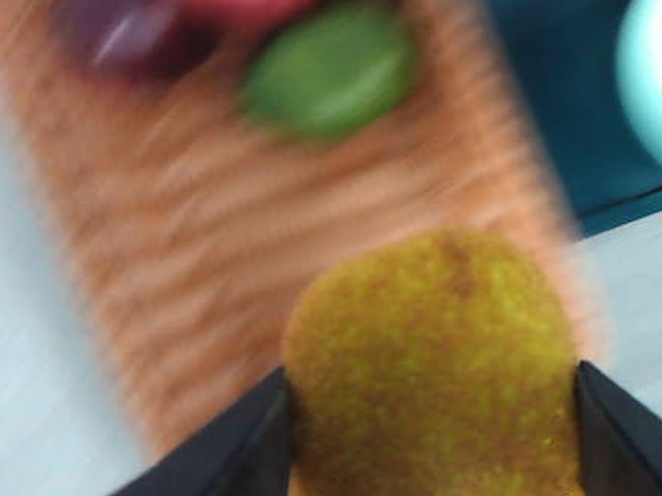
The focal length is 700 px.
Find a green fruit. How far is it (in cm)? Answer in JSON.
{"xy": [338, 69], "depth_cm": 30.1}
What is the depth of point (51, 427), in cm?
36.2
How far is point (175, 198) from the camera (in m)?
0.35
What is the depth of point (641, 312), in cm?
35.8
